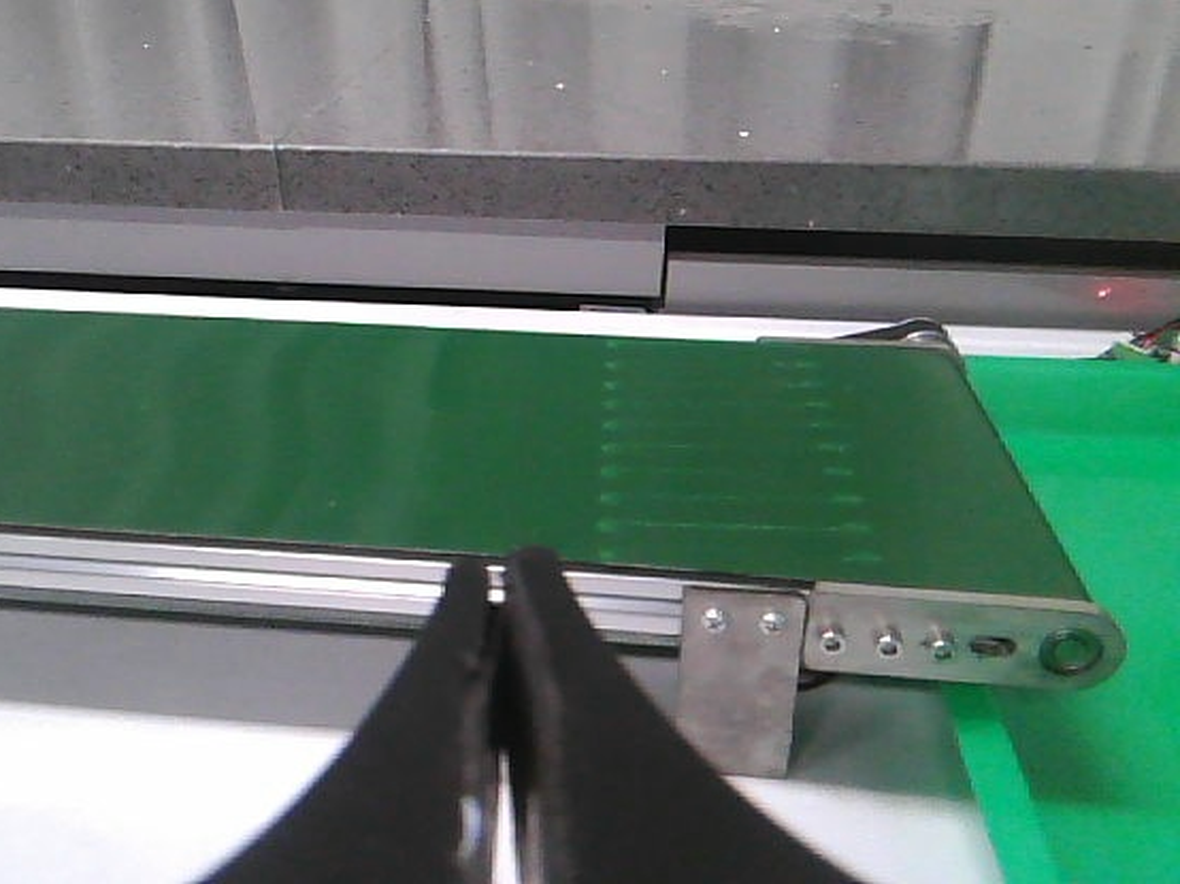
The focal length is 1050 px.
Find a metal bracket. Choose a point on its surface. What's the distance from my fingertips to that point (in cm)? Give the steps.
Where the fingertips would meet: at (518, 635), depth: about 11.7 cm
Metal bracket: at (742, 633), depth: about 29.8 cm
Ahead = object depth - fingertip depth = 29.8 - 11.7 = 18.1 cm
Right of the fingertips: about 6.8 cm
Down from the fingertips: about 4.9 cm
Straight-line distance = sqrt(ahead^2 + right^2 + down^2) = sqrt(18.1^2 + 6.8^2 + 4.9^2) = 19.9 cm
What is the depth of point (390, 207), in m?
0.60
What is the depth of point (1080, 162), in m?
0.55
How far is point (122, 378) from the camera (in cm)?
40.5
